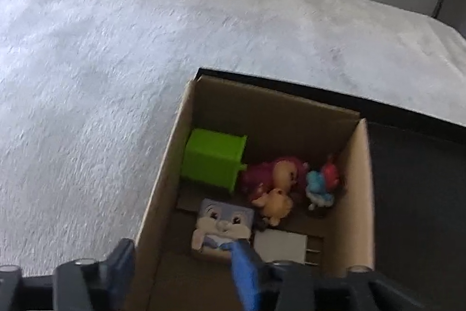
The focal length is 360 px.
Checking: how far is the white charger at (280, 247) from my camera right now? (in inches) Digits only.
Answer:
10.3
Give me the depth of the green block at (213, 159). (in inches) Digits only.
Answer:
10.9
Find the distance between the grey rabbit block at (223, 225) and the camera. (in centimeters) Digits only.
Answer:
25.2
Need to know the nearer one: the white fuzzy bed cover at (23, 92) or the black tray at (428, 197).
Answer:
black tray
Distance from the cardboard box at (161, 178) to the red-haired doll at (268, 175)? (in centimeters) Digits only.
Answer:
10.7
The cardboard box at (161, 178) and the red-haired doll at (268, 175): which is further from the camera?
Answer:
red-haired doll
